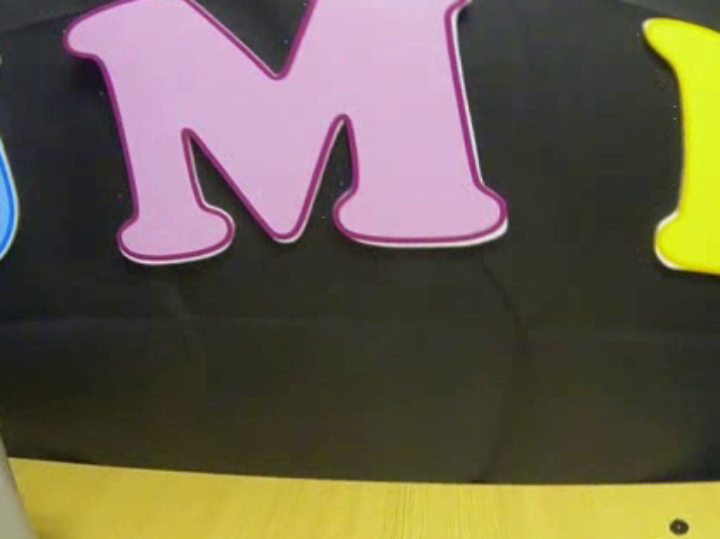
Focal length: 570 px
<question>how far away is the black cloth wall near x=386, y=359 from the camera in this shot
[1] 159 millimetres
[2] 589 millimetres
[3] 1134 millimetres
[4] 306 millimetres</question>
<answer>[2] 589 millimetres</answer>
<question>depth from camera for the surface at x=292, y=439
[1] 1175 millimetres
[2] 632 millimetres</question>
<answer>[2] 632 millimetres</answer>
<question>How far into the scene is the surface at x=639, y=444, counting from the camera?
[1] 323 millimetres
[2] 597 millimetres</question>
<answer>[2] 597 millimetres</answer>
<question>The black cloth wall near x=386, y=359 to the surface at x=373, y=505, how far?
[1] 197 millimetres
[2] 133 millimetres
[3] 61 millimetres
[4] 90 millimetres</question>
<answer>[1] 197 millimetres</answer>
<question>From the camera, how far is the surface at x=259, y=227?
[1] 271 millimetres
[2] 554 millimetres</question>
<answer>[2] 554 millimetres</answer>
<question>Camera distance of the surface at x=120, y=231?
[1] 1146 millimetres
[2] 563 millimetres
[3] 136 millimetres
[4] 277 millimetres</question>
<answer>[2] 563 millimetres</answer>
